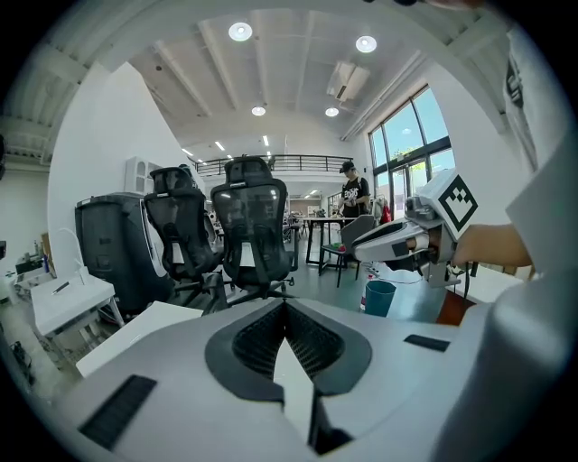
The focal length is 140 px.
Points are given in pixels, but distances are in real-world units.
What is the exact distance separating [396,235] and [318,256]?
2.287m

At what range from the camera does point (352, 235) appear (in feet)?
4.076

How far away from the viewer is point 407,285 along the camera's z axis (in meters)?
1.220

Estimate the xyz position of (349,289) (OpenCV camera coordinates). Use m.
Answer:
(0.683, 0.627, 1.327)

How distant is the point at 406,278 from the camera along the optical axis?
4.581 ft

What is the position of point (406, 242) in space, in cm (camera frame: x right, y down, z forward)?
(15.1, 1.4, 13.9)

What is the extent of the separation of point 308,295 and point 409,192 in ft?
14.329

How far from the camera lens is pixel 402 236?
0.465 ft

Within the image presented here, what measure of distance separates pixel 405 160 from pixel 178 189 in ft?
17.085

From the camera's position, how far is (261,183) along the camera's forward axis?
0.734m

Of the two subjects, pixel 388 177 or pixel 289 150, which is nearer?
pixel 388 177

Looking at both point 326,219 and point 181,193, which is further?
point 326,219

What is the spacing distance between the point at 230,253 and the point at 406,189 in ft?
16.114

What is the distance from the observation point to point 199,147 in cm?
493.7

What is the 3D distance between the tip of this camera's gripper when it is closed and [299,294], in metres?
1.370

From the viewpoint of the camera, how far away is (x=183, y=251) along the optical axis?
849 millimetres

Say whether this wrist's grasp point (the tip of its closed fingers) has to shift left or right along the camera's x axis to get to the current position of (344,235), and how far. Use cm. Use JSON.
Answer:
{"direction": "right", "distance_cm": 54.3}

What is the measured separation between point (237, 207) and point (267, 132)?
18.581ft

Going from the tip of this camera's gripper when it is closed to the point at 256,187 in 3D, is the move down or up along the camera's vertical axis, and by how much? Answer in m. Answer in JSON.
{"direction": "up", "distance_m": 0.305}

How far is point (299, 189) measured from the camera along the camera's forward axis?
5.725m

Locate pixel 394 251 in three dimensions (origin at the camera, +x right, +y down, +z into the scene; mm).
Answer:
(138, 26, 147)

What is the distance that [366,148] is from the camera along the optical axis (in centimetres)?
442.7

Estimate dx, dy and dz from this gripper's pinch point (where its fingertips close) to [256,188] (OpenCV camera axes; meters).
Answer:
(-0.182, -0.301, 0.641)

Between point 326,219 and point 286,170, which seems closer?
point 326,219

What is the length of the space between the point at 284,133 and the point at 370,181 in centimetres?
394.1

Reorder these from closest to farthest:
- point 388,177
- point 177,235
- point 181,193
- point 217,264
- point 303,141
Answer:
1. point 181,193
2. point 177,235
3. point 217,264
4. point 388,177
5. point 303,141

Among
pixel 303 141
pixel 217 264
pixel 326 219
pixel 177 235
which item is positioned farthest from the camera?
pixel 303 141
